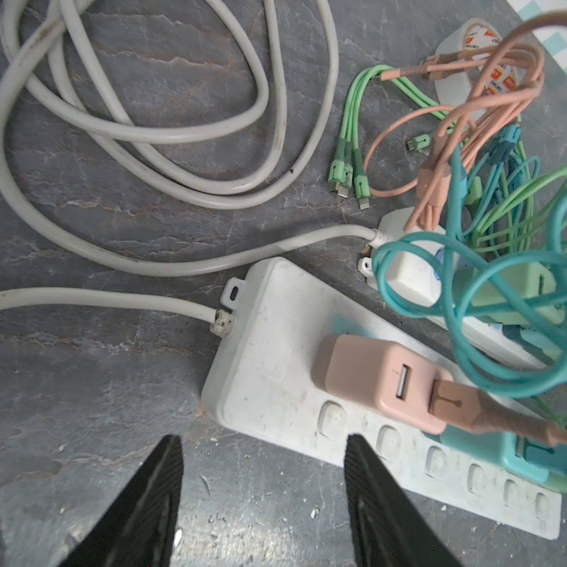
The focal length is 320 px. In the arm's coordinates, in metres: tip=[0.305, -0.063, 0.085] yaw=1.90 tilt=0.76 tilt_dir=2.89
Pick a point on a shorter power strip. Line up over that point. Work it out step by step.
Shorter power strip: at (262, 398)
Going straight down, the gripper lands at: (215, 419)
Error right in the picture: about 0.019 m
Error up in the picture: about 0.007 m
Picture right, in the arm's axes = (cos(yaw), sin(yaw)) = (cos(1.90), sin(1.90)) = (-0.323, 0.946)
Picture up, in the arm's axes = (-sin(yaw), cos(yaw)) = (-0.946, -0.323)
Move = error right * picture right + error up * picture up = 0.019 * (-0.323, 0.946) + 0.007 * (-0.946, -0.323) = (-0.013, 0.016) m
New position = tip + move = (0.305, -0.063) + (-0.013, 0.016) = (0.292, -0.047) m
Distance to move = sqrt((-0.013)^2 + 0.016^2) = 0.021 m
Already lined up (within 0.02 m)? 0.021 >= 0.02, so no
